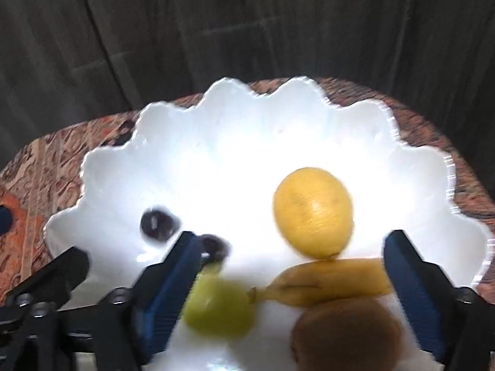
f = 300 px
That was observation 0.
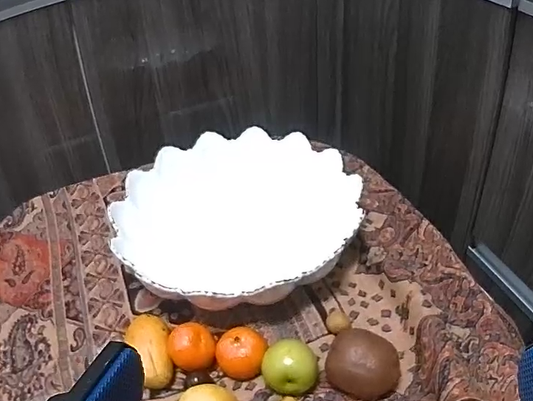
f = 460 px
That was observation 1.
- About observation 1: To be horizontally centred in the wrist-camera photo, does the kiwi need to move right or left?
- left
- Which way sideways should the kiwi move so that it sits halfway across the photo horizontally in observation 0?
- left
